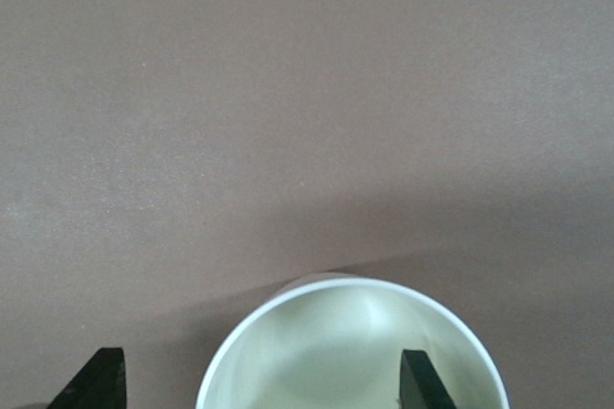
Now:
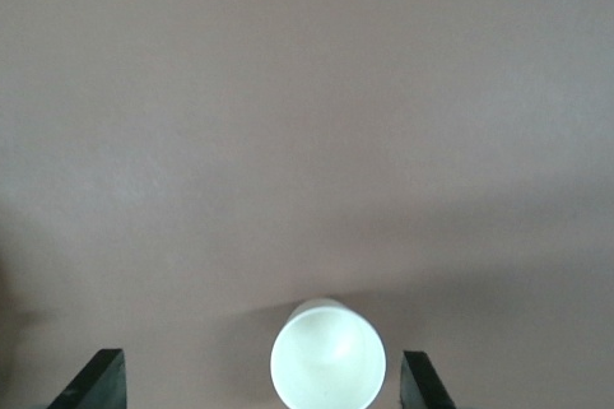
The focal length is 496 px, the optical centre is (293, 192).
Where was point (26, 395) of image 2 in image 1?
out of view
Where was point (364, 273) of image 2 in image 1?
[411, 217]
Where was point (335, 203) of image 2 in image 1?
[342, 79]
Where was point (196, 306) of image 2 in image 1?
[74, 303]
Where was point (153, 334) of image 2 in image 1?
out of view
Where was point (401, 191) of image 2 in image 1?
[475, 49]
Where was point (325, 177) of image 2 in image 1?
[318, 30]
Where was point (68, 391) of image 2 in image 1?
on the gripper
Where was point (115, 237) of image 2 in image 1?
out of view
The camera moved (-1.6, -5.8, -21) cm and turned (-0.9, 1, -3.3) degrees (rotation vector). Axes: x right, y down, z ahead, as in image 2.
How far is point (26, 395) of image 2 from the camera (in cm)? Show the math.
Same point in image 1: out of view, so can't triangulate
Depth: about 40.8 cm
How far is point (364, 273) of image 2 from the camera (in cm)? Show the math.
Same point in image 1: (411, 217)
Lens distortion: small
Corrected for the turn = (411, 217) rotated by (0.9, -1, 3.3) degrees = (400, 216)
Disparity in y = 216 - 273 = -57 px
Pixels from centre = 216 - 192 = 24 px
Depth = (focal length * move down - pixels from centre * move ahead) / disparity = (496 * (-5.8) - 24 * (-21)) / (-57) = (-2876.8 - (-504)) / (-57) = -2372.8 / (-57) = 41.6 cm
